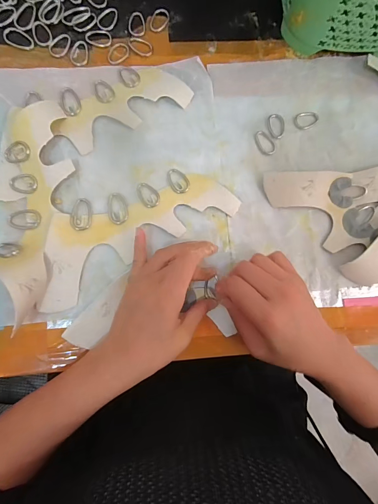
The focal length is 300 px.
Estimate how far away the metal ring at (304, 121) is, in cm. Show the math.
Opposite edges: (293, 121), (318, 121)
Actual size ≈ 2.8 cm
Apparent size = 318 − 293 = 25 px
Depth = focal length × actual size ÷ apparent size = 300 × 2.8 ÷ 25 = 33.6 cm
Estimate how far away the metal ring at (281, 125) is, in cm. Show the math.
Opposite edges: (275, 113), (275, 139)
Actual size ≈ 2.9 cm
Apparent size = 139 − 113 = 26 px
Depth = focal length × actual size ÷ apparent size = 300 × 2.9 ÷ 26 = 33.5 cm
